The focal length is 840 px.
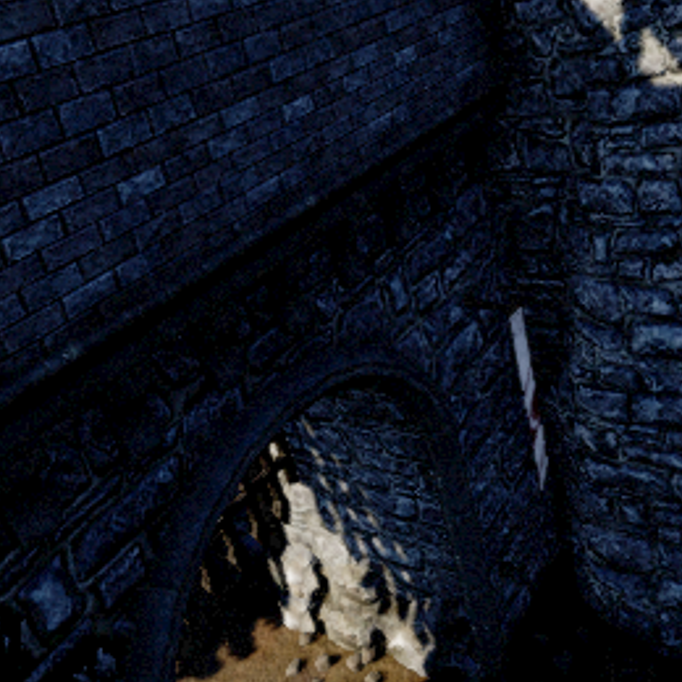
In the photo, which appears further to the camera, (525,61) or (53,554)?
(525,61)

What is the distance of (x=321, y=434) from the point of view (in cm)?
1297

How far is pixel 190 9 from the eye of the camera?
21.7 feet

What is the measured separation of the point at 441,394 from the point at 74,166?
6.42 m

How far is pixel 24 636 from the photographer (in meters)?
7.03

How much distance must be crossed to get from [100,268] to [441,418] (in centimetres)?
564

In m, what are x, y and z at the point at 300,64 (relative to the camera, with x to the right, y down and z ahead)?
(-0.36, -2.60, 7.67)

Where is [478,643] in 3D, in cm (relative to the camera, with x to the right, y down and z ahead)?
(211, 433, 1294)

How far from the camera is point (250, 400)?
8.52 m

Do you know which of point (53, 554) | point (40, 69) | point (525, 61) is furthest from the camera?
point (525, 61)

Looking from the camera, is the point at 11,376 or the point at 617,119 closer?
the point at 11,376

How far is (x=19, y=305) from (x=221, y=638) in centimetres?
1140

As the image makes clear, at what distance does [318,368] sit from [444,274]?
2811mm

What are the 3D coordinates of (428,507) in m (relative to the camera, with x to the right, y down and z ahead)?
(1.33, 2.29, 12.36)

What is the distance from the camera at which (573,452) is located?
12.9 metres

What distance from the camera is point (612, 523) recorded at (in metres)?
12.7

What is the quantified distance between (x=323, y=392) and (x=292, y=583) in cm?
717

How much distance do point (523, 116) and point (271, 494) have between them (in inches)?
270

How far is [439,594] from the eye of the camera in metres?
13.3

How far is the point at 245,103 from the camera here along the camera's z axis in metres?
7.22

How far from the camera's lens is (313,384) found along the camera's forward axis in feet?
29.0

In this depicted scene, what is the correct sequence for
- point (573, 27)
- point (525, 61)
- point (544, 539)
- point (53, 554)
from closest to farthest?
point (53, 554)
point (573, 27)
point (525, 61)
point (544, 539)

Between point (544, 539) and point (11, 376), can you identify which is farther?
point (544, 539)
